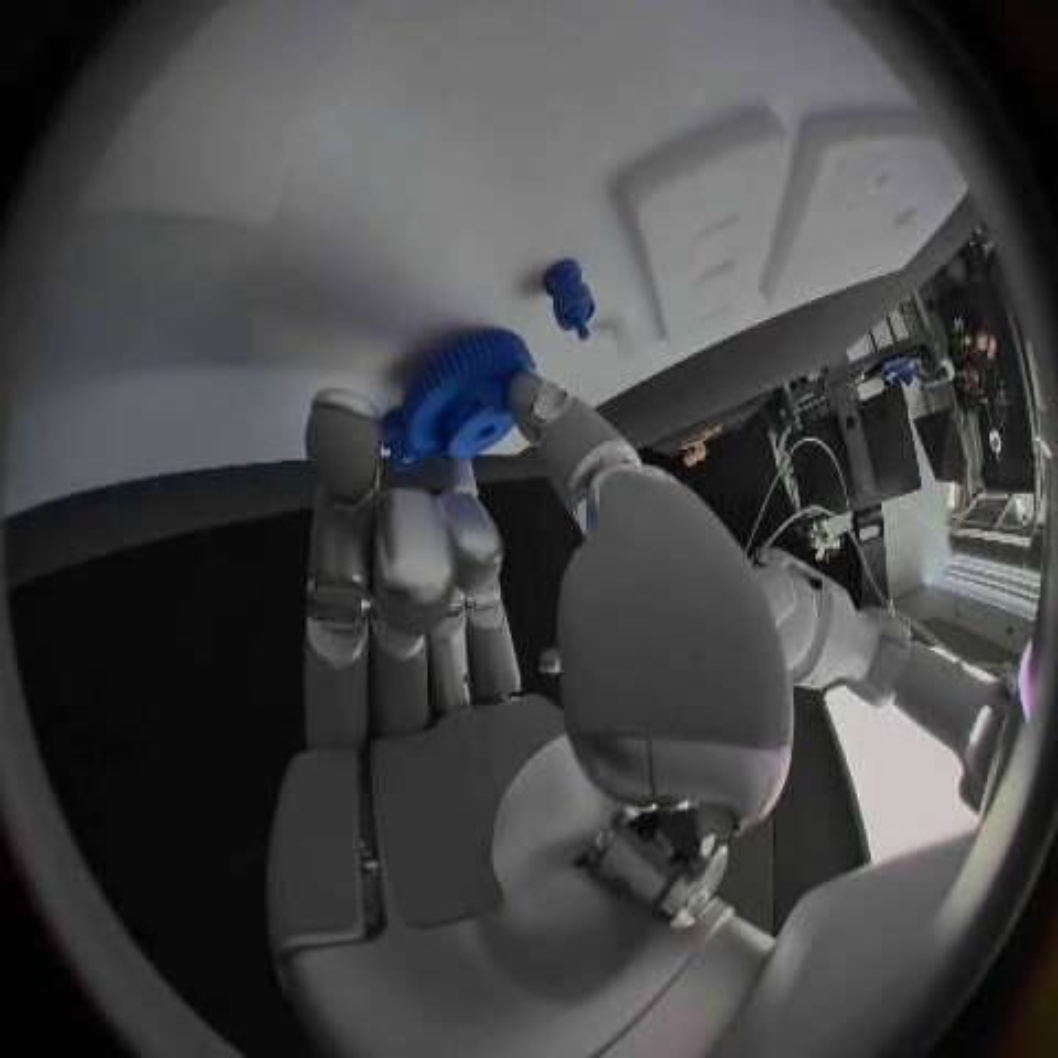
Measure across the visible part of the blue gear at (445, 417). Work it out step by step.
Real size ≈ 7.2 cm
Edges: (398, 465), (521, 342)
Size in pixels = √((521 − 398)² + (465 − 342)²) = 174 px
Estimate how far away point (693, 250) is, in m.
0.078
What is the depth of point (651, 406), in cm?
31.2
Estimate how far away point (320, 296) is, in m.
0.059
